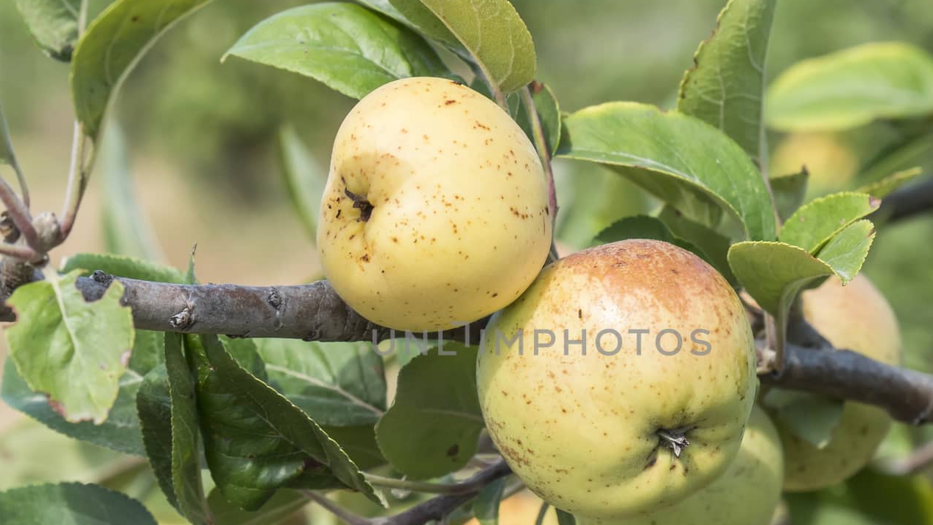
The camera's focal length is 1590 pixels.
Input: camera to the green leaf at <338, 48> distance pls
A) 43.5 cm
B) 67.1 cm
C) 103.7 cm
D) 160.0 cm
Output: A)
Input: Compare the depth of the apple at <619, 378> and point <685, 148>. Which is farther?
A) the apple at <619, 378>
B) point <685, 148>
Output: B)
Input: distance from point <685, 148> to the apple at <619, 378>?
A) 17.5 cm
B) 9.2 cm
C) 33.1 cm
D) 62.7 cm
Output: B)
